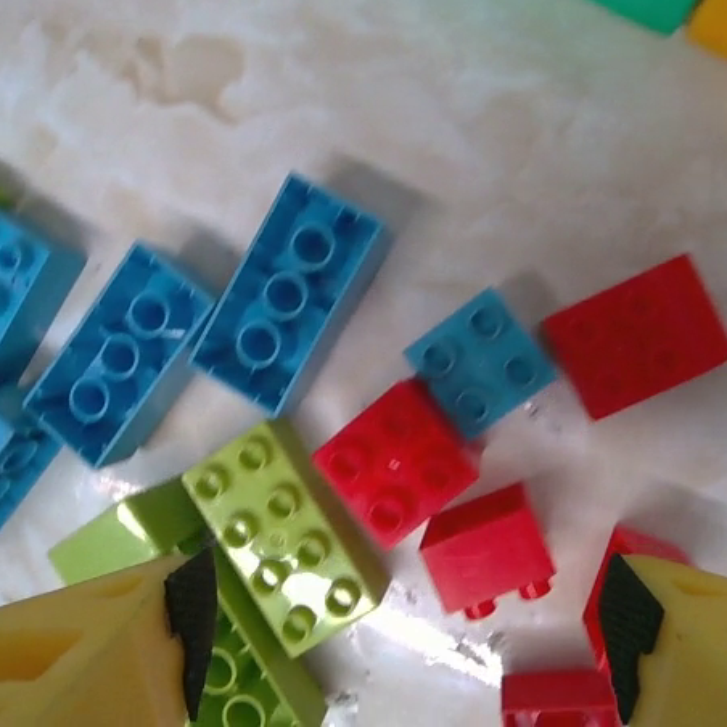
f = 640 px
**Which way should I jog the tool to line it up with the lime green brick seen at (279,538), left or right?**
From the hand's current position, the lime green brick seen at (279,538) is to the left.

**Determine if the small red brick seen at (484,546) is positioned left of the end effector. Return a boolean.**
false

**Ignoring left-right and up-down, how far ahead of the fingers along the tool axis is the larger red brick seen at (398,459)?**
In the gripper's forward direction, the gap from the tips to the larger red brick seen at (398,459) measures 6.4cm.

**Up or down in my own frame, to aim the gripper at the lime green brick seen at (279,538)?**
In the gripper's frame, the vertical direction toward the lime green brick seen at (279,538) is down.

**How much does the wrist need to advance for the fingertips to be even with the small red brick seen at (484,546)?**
The fingertips would draw even with the small red brick seen at (484,546) after a forward move of 5.7cm.

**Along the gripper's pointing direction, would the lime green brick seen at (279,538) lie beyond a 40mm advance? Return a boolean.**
true

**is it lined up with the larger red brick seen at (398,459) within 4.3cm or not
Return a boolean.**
true

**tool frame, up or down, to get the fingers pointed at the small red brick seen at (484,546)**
In the gripper's own frame, the vertical direction toward the small red brick seen at (484,546) is down.

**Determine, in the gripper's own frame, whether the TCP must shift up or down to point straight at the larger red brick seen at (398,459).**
In gripper coordinates, pointing straight at the larger red brick seen at (398,459) requires the gripper to move down.

